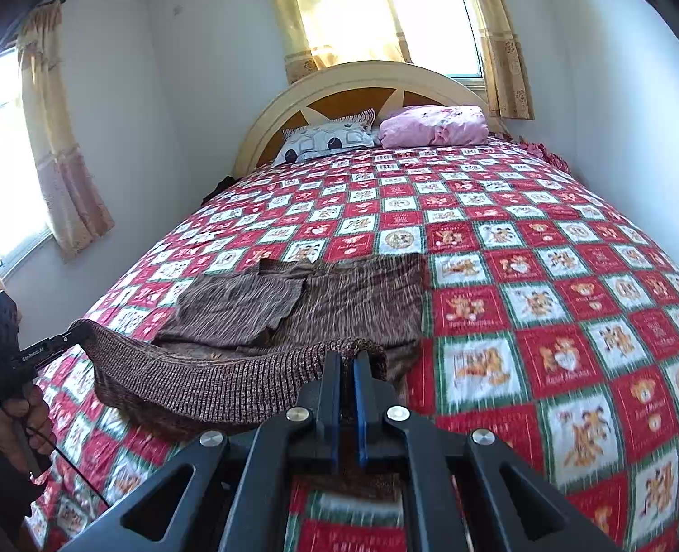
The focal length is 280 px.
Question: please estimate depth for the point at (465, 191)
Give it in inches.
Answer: 25.2 in from the camera.

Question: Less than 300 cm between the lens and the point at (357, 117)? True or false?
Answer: True

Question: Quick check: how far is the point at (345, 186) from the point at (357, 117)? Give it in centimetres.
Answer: ~90.9 cm

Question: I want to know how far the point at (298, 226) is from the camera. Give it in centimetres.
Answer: I'd say 65.4 cm.

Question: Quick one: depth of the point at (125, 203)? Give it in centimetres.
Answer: That's 138.6 cm.

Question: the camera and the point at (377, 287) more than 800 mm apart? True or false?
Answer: False

